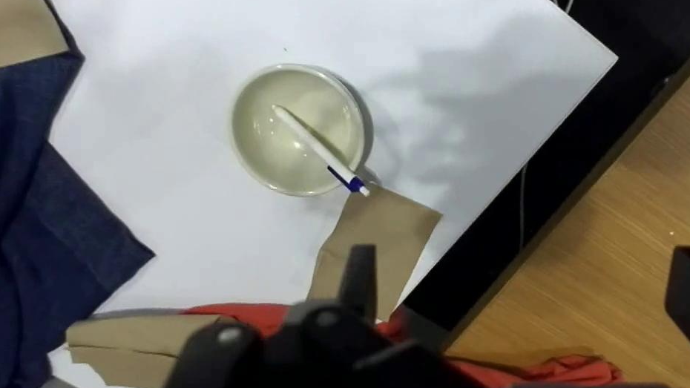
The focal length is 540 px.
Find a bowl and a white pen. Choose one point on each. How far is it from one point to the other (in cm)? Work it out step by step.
Bowl: at (303, 88), depth ≈ 55.3 cm
White pen: at (339, 168), depth ≈ 52.7 cm
Gap across the image ≈ 9.2 cm
Depth gap = 55.3 - 52.7 = 2.6 cm
Straight-line distance = √(gap across the image² + depth gap²) = √(9.2² + 2.6²) = 9.6 cm
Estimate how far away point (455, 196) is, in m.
0.618
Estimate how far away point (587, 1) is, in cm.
129.1
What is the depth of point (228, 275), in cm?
67.4
